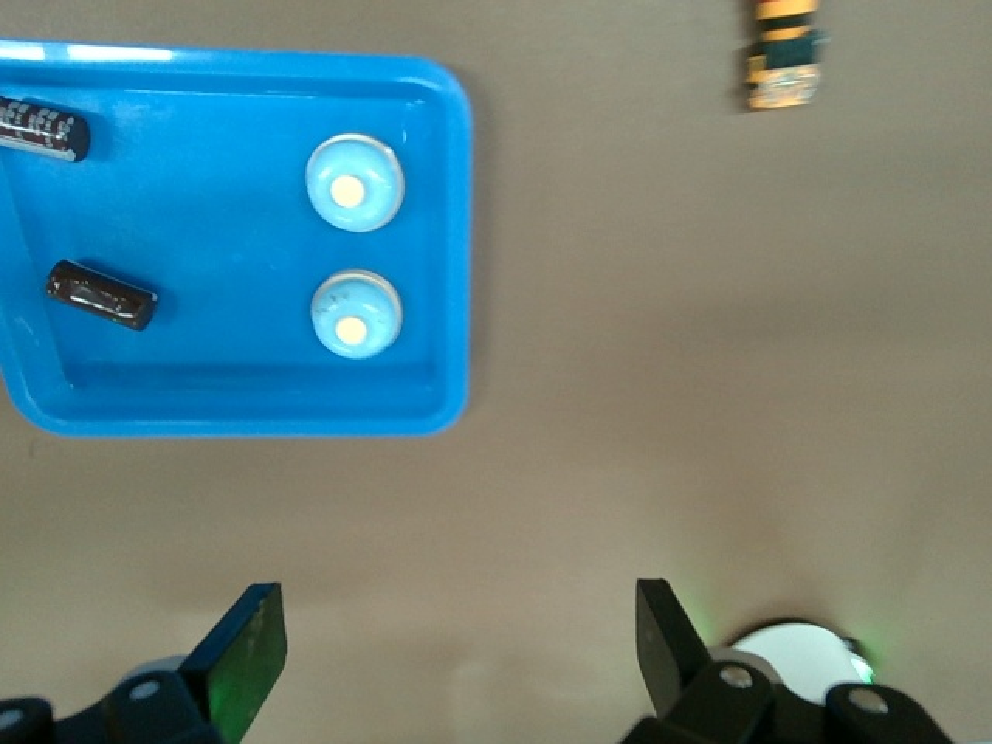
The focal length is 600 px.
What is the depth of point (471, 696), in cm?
63.9
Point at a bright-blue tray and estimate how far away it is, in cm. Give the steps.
Location: (183, 202)
Edges: (235, 51), (235, 434)
Apparent size = 434 − 51 = 383 px
Actual size ≈ 26.6 cm
Distance from the camera = focal length × actual size / apparent size = 600 × 26.6 / 383 = 41.7 cm
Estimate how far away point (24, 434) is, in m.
0.48
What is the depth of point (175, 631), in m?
0.58
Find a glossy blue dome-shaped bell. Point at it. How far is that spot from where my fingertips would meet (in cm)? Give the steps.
Where the fingertips would meet: pixel (460, 592), depth ≈ 16.4 cm
Glossy blue dome-shaped bell: pixel (357, 186), depth ≈ 37.3 cm
Ahead = object depth − fingertip depth = 37.3 − 16.4 = 20.9 cm
Right of the fingertips ≈ -7.8 cm
Down from the fingertips ≈ -17.7 cm
Distance = √(ahead² + right² + down²) = √(20.9² + (-7.8)² + (-17.7)²) = 28.5 cm
